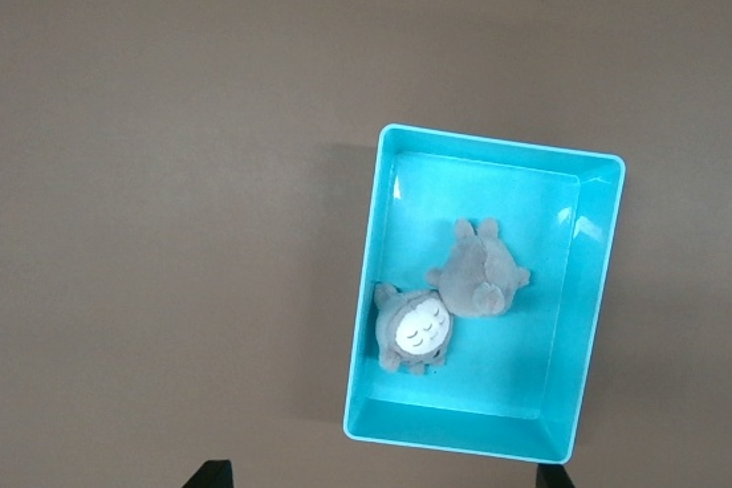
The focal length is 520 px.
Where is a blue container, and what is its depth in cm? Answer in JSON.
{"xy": [505, 395], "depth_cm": 63.7}
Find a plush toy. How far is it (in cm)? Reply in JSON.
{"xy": [479, 280], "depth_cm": 50.4}
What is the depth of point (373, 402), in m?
0.63
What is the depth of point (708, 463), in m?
0.65
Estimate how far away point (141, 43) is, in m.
0.57
